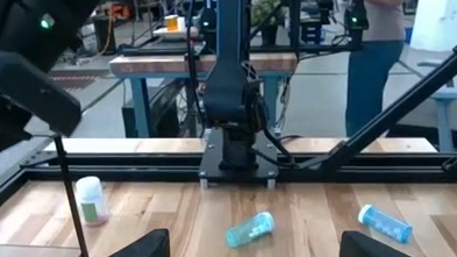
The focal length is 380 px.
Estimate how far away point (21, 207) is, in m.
0.57
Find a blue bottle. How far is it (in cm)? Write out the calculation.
Pixel: (371, 216)
Edge pixels: (361, 211), (409, 235)
Size in pixels = sqrt((409 - 361)^2 + (235 - 211)^2) = 54 px
Actual size: about 6.3 cm
Depth = focal length * actual size / size in pixels = 380 * 6.3 / 54 = 44.3 cm
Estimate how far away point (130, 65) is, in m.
1.55
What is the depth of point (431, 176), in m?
0.58
